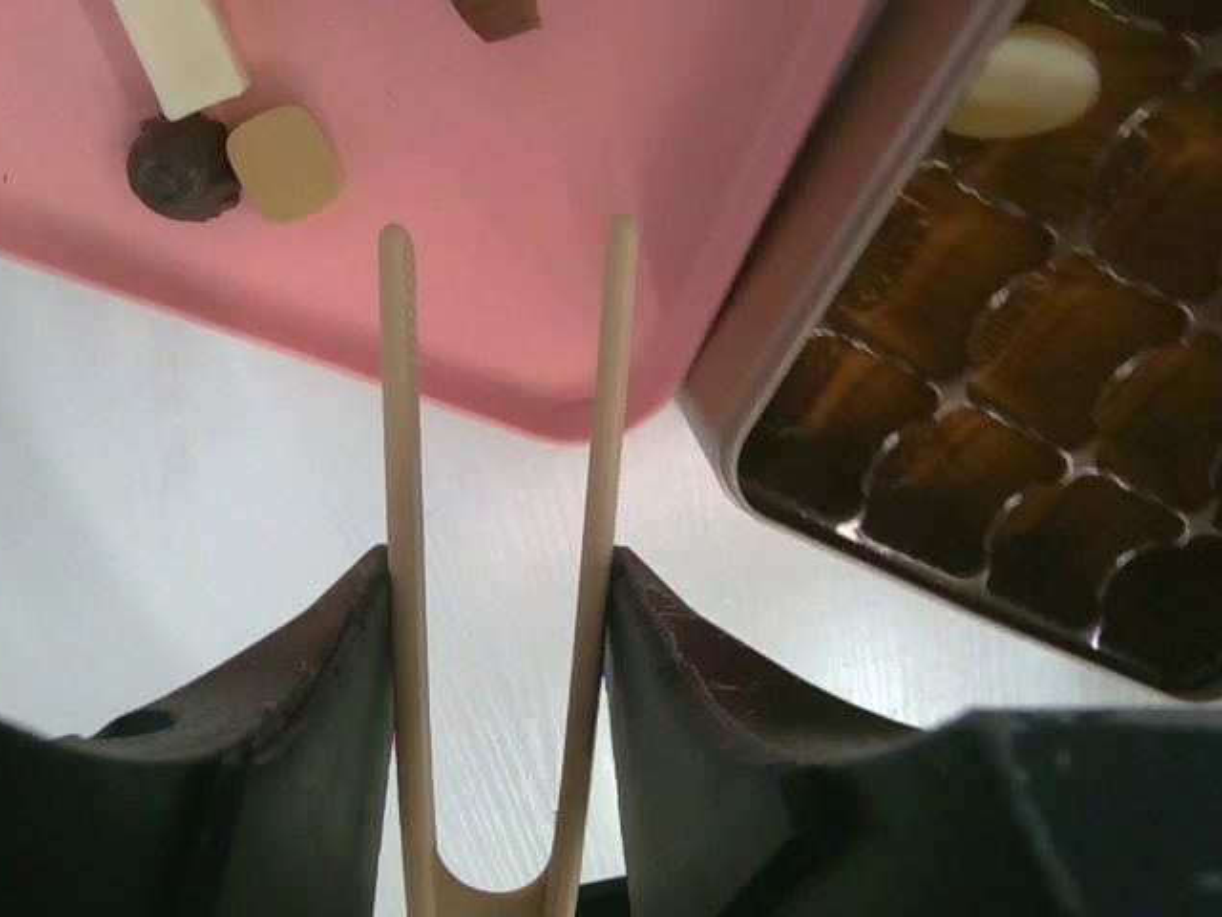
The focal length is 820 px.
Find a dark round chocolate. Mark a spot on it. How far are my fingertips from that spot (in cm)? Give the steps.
Where the fingertips would meet: pixel (501, 559), depth ≈ 14.9 cm
Dark round chocolate: pixel (182, 176), depth ≈ 20.8 cm
Forward = object depth - fingertip depth = 20.8 - 14.9 = 5.9 cm
Right of the fingertips ≈ -8.2 cm
Down from the fingertips ≈ -9.0 cm
Distance = √(forward² + right² + down²) = √(5.9² + (-8.2)² + (-9.0)²) = 13.5 cm
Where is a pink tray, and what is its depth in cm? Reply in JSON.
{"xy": [638, 109], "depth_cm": 21.8}
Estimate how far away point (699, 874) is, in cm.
6.7
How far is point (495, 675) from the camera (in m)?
0.30
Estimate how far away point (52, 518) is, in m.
0.27
